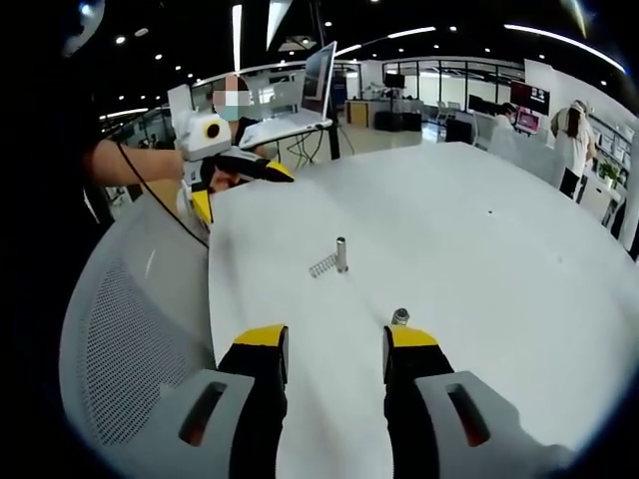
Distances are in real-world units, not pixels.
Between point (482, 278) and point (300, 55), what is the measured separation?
239.15 inches

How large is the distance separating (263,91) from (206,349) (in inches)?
221.22

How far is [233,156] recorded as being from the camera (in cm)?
28.8

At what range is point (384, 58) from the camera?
4.180 metres

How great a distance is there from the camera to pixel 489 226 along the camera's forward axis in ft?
1.151

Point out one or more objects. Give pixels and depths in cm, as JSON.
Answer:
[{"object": "sprung pin", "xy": [399, 315], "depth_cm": 18.2}]

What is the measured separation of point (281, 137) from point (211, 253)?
347 mm

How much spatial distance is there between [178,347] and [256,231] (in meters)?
0.269

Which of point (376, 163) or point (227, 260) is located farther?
point (376, 163)

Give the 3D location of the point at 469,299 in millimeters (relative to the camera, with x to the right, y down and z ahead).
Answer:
(192, 88, 234)

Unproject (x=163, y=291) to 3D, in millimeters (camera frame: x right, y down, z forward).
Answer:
(-231, 79, 220)

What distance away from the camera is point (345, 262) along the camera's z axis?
293 millimetres

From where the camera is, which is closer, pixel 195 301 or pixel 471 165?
pixel 195 301

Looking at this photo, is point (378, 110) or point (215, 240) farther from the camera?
point (378, 110)

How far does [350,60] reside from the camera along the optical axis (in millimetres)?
4333

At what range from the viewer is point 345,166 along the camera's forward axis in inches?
25.20

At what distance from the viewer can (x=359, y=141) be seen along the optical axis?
12.608ft

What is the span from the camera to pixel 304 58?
13.236 ft
